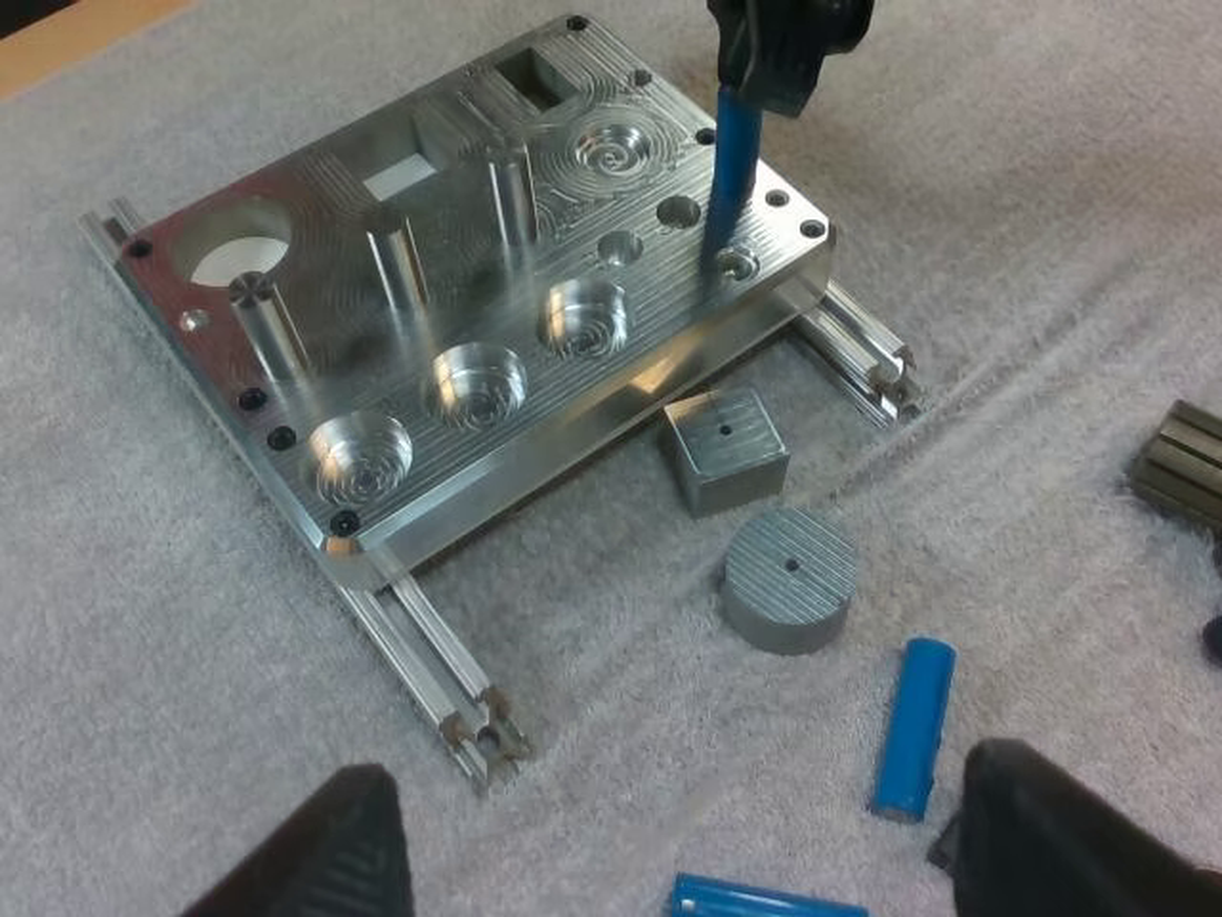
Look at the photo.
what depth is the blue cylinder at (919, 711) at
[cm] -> 41.5 cm.
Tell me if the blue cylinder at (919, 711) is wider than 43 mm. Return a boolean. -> False
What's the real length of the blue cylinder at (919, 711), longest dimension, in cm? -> 6.6 cm.
